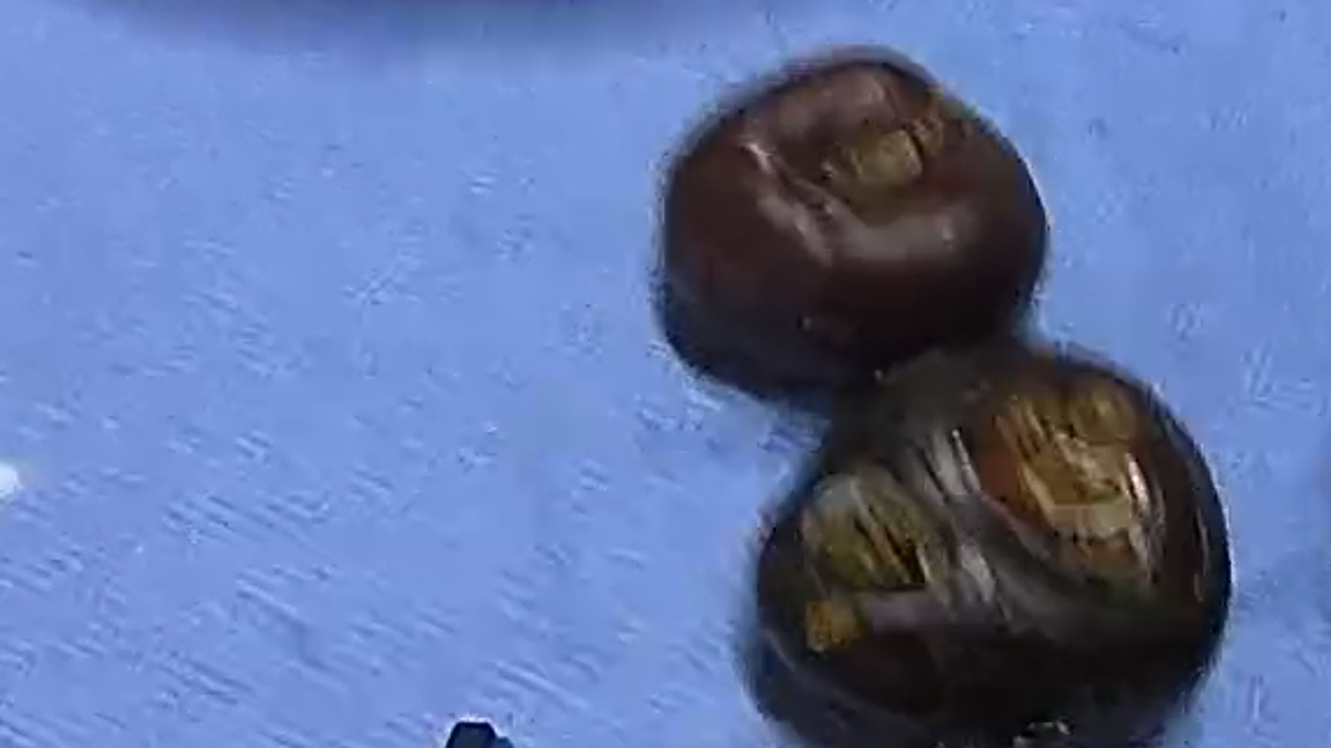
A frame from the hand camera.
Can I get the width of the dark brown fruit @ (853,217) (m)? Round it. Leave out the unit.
0.04

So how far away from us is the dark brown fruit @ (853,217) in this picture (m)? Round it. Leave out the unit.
0.15

